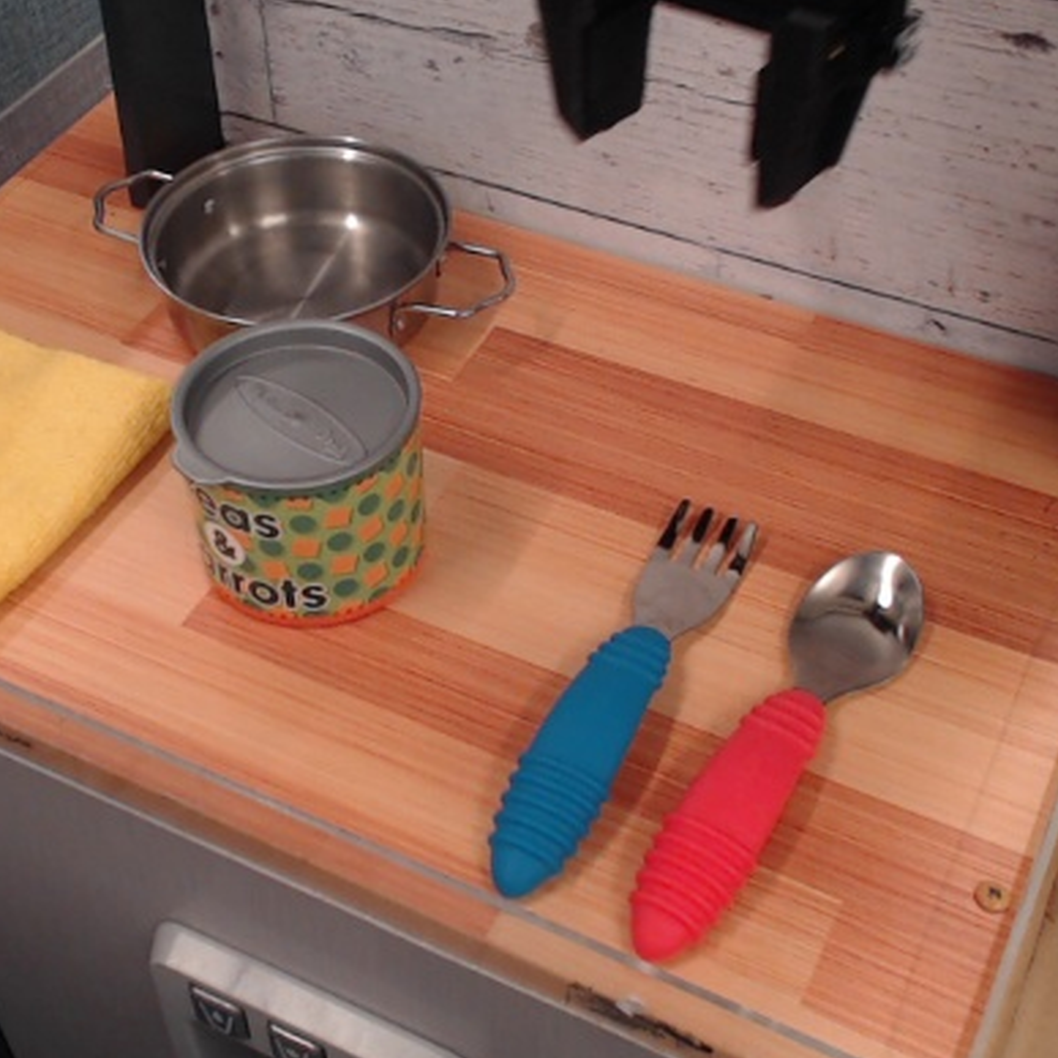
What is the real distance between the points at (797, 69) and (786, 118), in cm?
1.3
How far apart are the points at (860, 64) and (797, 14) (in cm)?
1.9
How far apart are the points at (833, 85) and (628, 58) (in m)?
0.069
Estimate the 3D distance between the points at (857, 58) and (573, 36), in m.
0.071
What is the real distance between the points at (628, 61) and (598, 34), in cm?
1.8
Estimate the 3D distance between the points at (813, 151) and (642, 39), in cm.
6.6
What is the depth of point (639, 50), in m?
0.419
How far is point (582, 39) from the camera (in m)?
0.396
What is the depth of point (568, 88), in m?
0.409
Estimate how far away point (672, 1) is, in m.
0.384
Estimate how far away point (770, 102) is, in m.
0.370
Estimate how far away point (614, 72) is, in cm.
41.4
